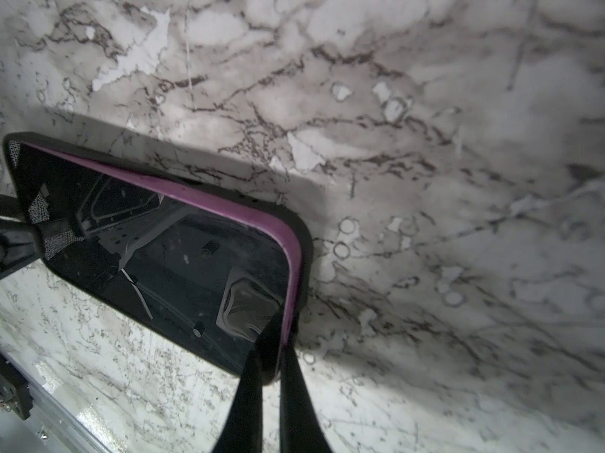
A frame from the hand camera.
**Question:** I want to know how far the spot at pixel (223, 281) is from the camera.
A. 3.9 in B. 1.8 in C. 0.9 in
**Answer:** A

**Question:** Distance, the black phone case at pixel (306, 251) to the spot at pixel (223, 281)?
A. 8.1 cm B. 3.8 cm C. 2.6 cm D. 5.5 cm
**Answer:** B

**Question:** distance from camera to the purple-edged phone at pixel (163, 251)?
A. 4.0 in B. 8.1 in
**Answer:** A

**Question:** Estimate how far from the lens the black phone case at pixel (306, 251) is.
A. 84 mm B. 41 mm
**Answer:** A

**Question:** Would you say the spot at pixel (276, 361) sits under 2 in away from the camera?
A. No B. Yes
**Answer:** A

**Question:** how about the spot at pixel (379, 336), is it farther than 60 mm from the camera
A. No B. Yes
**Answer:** B

